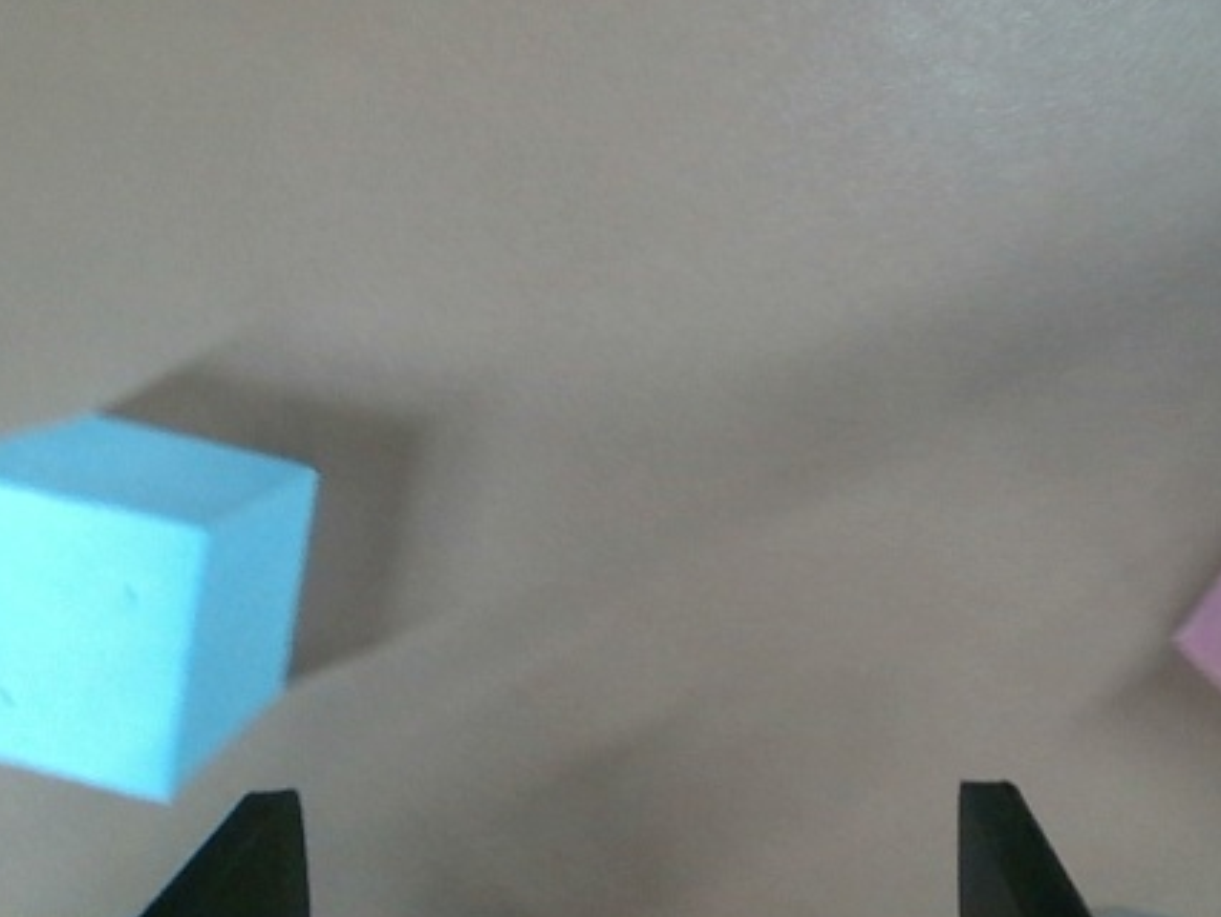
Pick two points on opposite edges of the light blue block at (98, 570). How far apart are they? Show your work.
Real size ≈ 8.5 cm
Edges: (65, 776), (123, 419)
Size in the image = √((123 - 65)² + (776 - 419)²) = 362 px
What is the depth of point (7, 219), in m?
0.271
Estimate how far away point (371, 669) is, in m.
0.281
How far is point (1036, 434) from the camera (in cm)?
26.6
